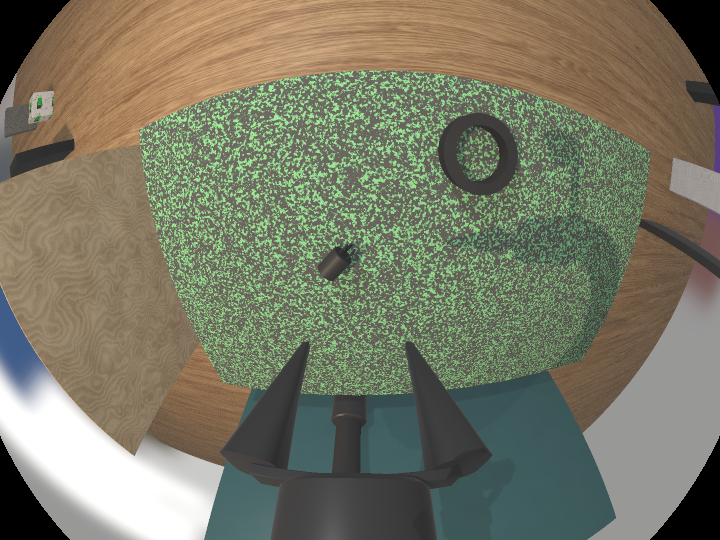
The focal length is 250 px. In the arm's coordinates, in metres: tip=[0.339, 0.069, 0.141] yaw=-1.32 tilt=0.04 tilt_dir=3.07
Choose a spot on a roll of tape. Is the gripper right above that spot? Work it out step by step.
Roll of tape: pixel (504, 154)
Where the gripper would land: (361, 245)
Error right in the picture ≈ 0.191 m
Error up in the picture ≈ 0.142 m
Picture right, in the arm's axes = (cos(yaw), sin(yaw)) = (cos(-1.32), sin(-1.32)) = (0.248, -0.969)
Picture up, in the arm's axes = (-sin(yaw), cos(yaw)) = (0.969, 0.248)
Move = error right × picture right + error up × picture up = 0.191 × (0.248, -0.969) + 0.142 × (0.969, 0.248) = (0.185, -0.150) m
Goal = tip + move = (0.339, 0.069) + (0.185, -0.150) = (0.524, -0.081) m
Distance to move = √(0.185² + (-0.150)²) = 0.238 m
Lined up (within 0.02 m)? 0.238 ≥ 0.02, so no
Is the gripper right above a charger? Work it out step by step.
Charger: pixel (335, 262)
Where the gripper would land: (361, 245)
Error right in the picture ≈ -0.033 m
Error up in the picture ≈ -0.011 m
Picture right, in the arm's axes = (cos(yaw), sin(yaw)) = (cos(-1.32), sin(-1.32)) = (0.248, -0.969)
Picture up, in the arm's axes = (-sin(yaw), cos(yaw)) = (0.969, 0.248)
Move = error right × picture right + error up × picture up = -0.033 × (0.248, -0.969) + (-0.011) × (0.969, 0.248) = (-0.019, 0.029) m
Goal = tip + move = (0.339, 0.069) + (-0.019, 0.029) = (0.320, 0.098) m
Distance to move = √((-0.019)² + 0.029²) = 0.035 m
Lined up (within 0.02 m)? 0.035 ≥ 0.02, so no
